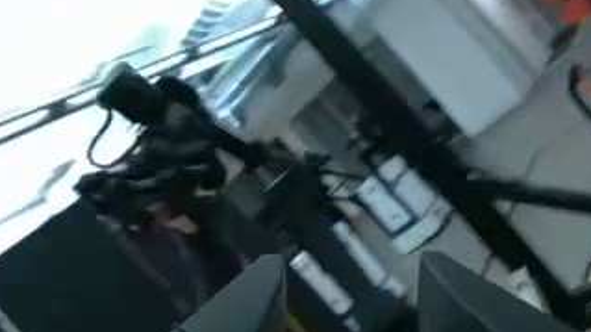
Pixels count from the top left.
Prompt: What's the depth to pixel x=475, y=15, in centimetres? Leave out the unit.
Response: 501.5

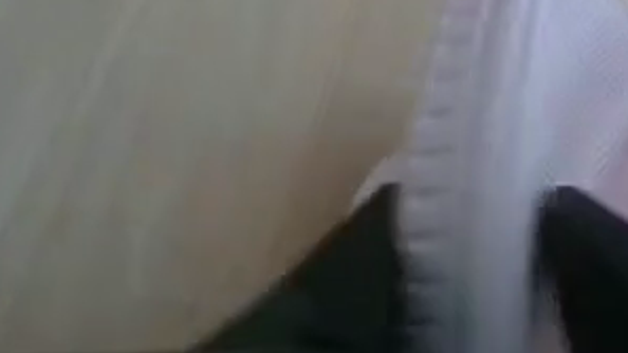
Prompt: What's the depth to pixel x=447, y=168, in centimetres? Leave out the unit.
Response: 7.9

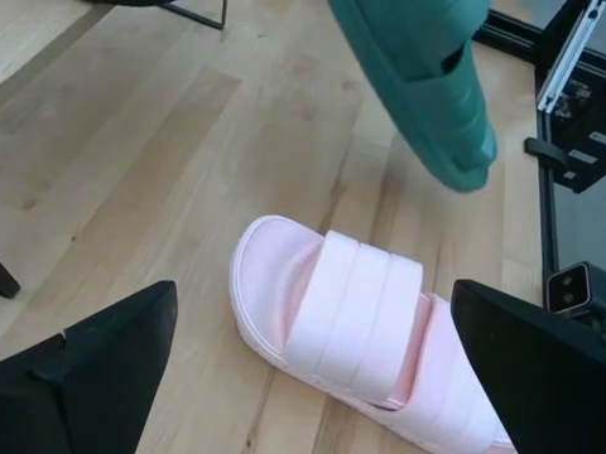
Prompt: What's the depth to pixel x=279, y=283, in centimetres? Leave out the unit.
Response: 28.9

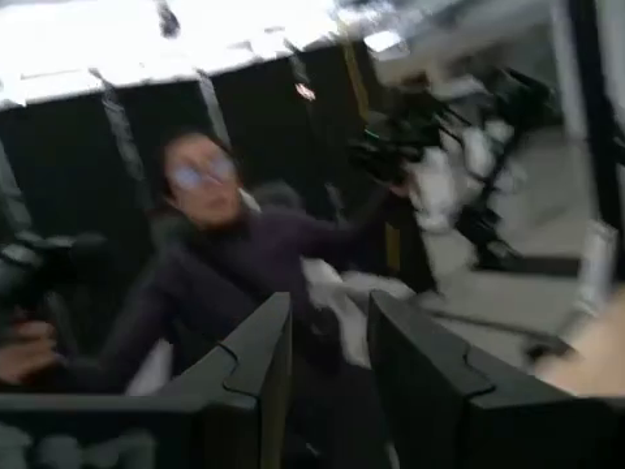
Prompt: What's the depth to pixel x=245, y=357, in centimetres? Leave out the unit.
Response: 6.8

